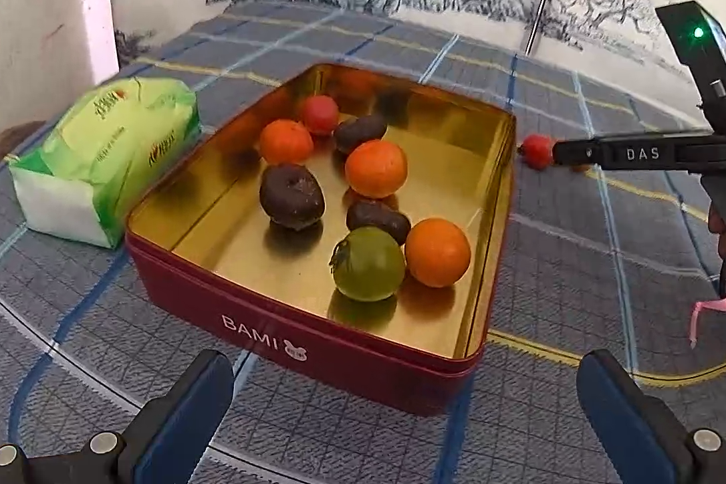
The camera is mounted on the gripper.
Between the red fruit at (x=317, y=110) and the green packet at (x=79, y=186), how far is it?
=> 0.190 metres.
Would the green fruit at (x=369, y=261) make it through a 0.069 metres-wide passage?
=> Yes.
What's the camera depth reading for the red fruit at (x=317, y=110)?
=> 0.312 metres.
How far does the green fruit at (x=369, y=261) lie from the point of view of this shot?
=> 0.202 metres.
